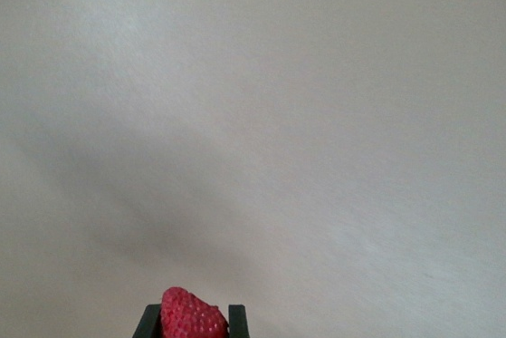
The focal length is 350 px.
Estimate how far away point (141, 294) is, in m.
0.244
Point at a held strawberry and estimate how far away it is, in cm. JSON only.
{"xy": [188, 335], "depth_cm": 12.8}
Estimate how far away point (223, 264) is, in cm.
23.8
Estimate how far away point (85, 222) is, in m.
0.249
